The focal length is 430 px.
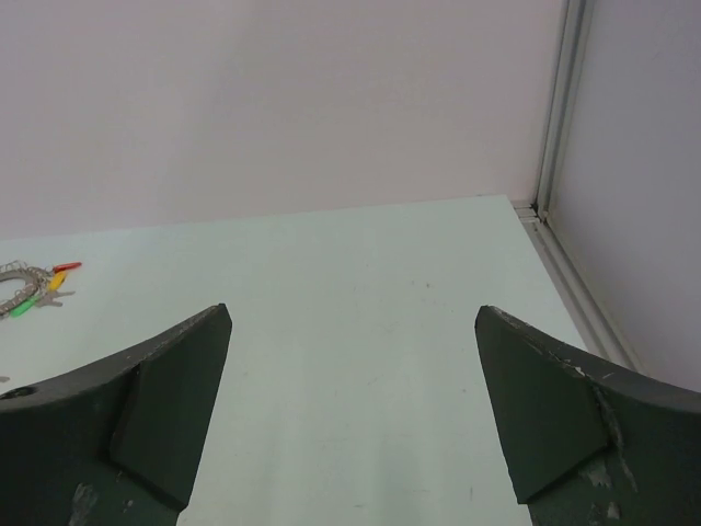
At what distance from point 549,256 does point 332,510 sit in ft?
1.55

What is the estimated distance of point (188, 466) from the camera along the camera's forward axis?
114 millimetres

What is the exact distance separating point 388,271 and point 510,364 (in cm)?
51.8

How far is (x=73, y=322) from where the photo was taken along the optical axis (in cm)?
63.9

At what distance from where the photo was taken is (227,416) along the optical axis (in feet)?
1.57

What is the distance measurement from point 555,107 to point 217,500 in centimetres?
68.8

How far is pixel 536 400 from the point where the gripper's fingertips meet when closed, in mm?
67

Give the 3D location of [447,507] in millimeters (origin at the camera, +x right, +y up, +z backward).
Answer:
(82, -215, -378)

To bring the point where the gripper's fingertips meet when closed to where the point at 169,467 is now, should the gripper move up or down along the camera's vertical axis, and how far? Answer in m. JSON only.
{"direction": "down", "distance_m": 0.032}

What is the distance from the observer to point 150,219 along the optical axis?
0.82 m

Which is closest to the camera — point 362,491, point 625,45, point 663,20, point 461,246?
point 362,491

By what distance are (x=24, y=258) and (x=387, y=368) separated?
735 mm

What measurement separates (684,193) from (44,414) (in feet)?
1.70

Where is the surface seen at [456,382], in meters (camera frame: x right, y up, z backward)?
(0.112, -0.130, -0.475)

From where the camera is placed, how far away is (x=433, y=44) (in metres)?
0.61

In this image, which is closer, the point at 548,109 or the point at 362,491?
the point at 362,491

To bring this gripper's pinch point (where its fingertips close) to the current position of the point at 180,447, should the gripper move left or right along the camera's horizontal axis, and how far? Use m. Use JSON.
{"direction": "left", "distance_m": 0.044}

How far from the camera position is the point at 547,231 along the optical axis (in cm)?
70.3

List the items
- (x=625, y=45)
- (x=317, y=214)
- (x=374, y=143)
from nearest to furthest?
(x=625, y=45), (x=374, y=143), (x=317, y=214)

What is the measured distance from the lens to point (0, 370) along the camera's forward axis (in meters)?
0.58

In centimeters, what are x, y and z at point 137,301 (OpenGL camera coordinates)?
(-33.6, -5.6, -65.7)

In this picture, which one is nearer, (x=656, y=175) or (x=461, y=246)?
(x=656, y=175)

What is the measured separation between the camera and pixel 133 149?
730 mm

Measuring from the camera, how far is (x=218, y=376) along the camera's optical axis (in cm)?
13.8

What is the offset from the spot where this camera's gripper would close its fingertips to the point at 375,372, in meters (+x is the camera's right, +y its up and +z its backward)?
(0.024, -0.107, -0.351)

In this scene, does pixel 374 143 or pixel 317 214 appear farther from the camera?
pixel 317 214

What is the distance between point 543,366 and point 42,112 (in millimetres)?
860
